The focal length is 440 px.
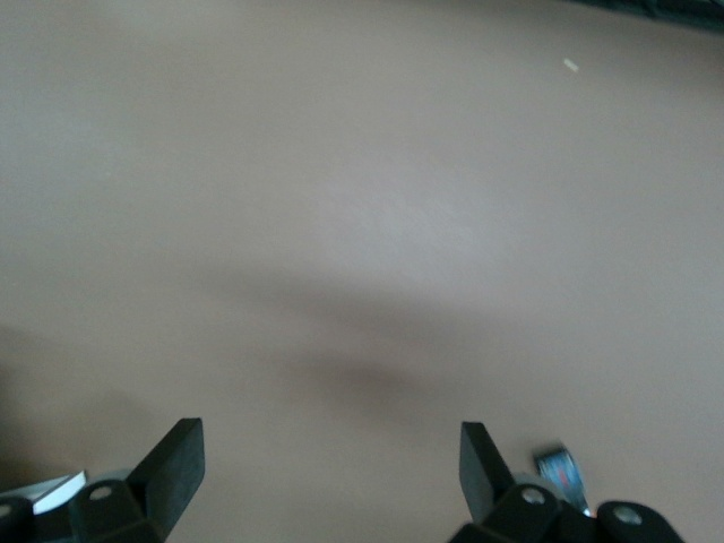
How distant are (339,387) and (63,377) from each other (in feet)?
1.009

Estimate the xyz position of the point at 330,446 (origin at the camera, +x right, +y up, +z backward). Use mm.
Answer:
(-36, -181, -457)

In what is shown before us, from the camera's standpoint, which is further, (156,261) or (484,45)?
(156,261)

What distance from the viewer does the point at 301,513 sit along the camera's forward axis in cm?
46.3

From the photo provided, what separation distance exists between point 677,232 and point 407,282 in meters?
0.264

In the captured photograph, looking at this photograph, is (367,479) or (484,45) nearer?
(484,45)

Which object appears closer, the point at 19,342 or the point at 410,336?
the point at 410,336

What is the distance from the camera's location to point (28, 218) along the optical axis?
0.474 m

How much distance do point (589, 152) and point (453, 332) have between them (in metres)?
0.220

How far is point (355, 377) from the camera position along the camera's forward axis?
1.480 ft

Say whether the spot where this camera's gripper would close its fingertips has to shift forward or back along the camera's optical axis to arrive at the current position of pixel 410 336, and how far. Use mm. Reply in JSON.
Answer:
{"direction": "forward", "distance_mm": 281}

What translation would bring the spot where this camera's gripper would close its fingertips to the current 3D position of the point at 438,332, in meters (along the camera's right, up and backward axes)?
(0.085, 0.001, -0.278)

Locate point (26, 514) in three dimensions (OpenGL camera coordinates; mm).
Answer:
(-80, -57, -103)

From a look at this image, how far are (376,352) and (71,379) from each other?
0.338 meters

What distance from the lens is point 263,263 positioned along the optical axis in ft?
1.490

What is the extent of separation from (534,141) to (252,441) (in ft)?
1.381

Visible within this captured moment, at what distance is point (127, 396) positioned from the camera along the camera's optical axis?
47.3 centimetres

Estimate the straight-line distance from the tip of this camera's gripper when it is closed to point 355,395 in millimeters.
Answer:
296

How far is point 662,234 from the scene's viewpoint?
42.0 cm

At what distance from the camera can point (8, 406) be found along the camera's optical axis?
1.592ft

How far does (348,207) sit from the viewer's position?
44.4cm

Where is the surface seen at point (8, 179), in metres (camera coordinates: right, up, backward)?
(-0.390, 0.103, -0.474)

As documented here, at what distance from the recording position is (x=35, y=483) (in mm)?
486

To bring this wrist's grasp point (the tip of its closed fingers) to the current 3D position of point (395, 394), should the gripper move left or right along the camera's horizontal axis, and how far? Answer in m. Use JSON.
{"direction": "right", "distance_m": 0.042}

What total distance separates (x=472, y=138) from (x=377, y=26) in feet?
0.482
